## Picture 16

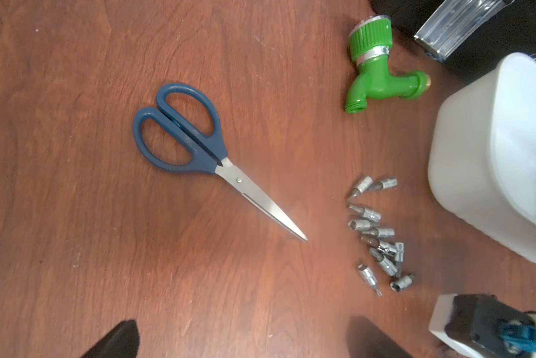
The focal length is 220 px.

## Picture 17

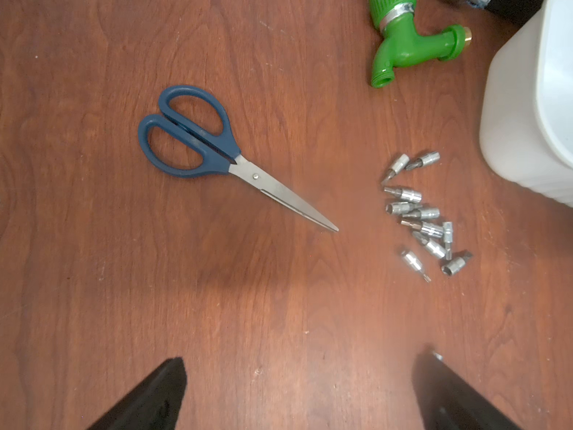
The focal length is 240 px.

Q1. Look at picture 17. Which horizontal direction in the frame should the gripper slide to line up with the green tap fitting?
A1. Right.

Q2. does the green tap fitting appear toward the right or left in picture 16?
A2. Right.

